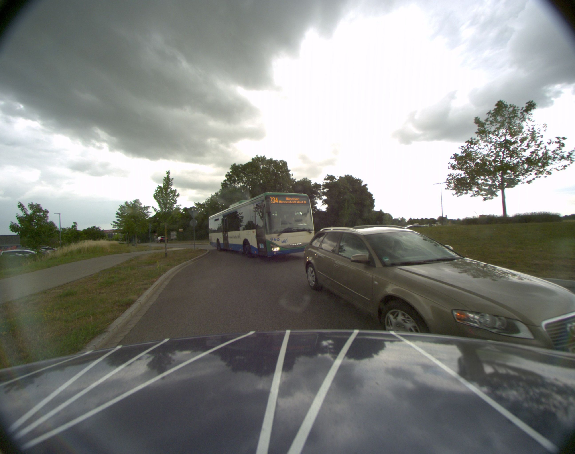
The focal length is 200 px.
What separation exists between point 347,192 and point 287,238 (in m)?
36.8

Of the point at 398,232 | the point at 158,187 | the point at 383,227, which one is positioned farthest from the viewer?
the point at 383,227

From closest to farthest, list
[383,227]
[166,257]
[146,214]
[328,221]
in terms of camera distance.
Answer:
[166,257] < [146,214] < [328,221] < [383,227]

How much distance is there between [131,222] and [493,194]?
111 ft

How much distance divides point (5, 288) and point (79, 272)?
2.36 meters

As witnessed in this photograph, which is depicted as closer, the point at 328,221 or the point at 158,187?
the point at 158,187

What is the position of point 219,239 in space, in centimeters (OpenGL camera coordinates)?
(-509, -76, -1496)

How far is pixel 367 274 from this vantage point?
2.86 m

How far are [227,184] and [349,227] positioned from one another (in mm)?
28616

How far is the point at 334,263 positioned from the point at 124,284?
6.65 metres

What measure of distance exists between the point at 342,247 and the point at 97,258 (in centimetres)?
1970

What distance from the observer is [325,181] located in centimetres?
4565

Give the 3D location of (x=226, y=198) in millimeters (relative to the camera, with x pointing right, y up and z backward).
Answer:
(-12075, 5981, -39386)

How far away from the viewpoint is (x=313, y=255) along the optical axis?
4.66 m

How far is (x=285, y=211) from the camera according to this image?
9.06 m

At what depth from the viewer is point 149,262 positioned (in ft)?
37.4

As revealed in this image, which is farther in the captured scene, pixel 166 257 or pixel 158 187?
pixel 166 257

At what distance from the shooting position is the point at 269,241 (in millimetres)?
8276

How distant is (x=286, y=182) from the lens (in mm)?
38401

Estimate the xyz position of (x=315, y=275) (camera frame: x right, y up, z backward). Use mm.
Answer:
(578, -985, -4293)

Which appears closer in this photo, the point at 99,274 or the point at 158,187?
the point at 99,274

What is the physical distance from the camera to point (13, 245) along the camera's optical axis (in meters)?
49.5

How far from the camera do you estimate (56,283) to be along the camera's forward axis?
23.3 ft
